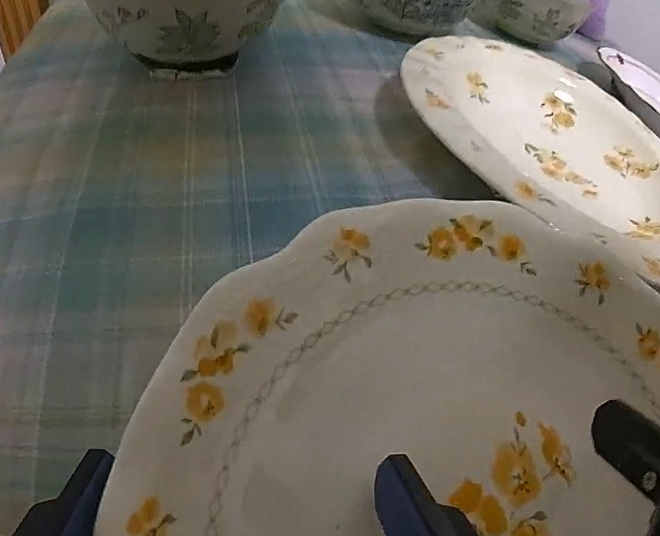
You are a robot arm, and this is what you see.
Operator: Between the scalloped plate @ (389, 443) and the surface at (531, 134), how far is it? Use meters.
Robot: Just about 0.213 meters.
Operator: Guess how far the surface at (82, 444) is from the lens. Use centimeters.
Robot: Depth: 11.6 centimeters.
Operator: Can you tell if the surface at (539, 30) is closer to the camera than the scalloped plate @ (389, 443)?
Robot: no
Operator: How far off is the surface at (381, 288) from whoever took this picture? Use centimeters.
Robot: Estimated at 14.3 centimeters.
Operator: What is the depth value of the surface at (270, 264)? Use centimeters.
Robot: The camera is 12.7 centimeters from the surface at (270, 264).
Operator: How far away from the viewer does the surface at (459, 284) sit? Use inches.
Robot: Around 6.0 inches.
